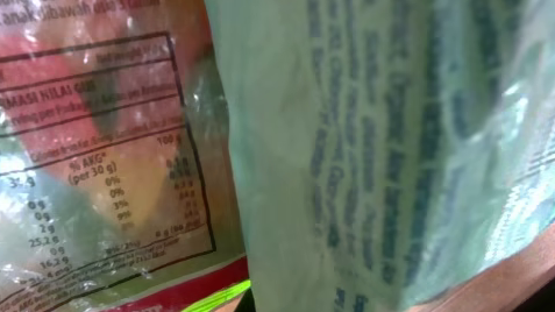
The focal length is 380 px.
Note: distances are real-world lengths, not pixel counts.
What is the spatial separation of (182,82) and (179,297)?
44 millimetres

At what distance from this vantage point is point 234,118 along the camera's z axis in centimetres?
6.3

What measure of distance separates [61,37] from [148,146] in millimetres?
20

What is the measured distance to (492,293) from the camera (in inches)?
9.32

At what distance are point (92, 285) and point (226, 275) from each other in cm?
2.6

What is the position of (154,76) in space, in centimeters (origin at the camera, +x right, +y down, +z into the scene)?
(-2.0, -1.3, 6.1)

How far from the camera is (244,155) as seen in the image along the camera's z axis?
0.064 m

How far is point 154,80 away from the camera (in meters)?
0.061

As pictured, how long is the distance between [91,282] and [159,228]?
0.049 feet

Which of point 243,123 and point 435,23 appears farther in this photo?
point 243,123

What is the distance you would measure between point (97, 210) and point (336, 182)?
0.040 meters

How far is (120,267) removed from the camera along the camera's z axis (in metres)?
0.067

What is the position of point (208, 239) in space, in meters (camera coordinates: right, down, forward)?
(-0.014, 0.016, 0.074)

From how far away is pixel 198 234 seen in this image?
7.3 centimetres

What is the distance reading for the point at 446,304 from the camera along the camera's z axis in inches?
8.07

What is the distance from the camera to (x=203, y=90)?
0.065m

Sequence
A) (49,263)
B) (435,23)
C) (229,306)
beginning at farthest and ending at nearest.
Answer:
(229,306) → (49,263) → (435,23)

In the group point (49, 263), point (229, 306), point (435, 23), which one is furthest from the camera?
point (229, 306)

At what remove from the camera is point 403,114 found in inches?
1.71

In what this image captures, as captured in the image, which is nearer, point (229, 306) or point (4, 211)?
point (4, 211)

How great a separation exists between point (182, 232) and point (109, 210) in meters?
0.014

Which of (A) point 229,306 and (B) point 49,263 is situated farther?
(A) point 229,306

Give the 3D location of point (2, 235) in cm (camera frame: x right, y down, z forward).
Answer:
(-4.2, 1.2, 5.7)
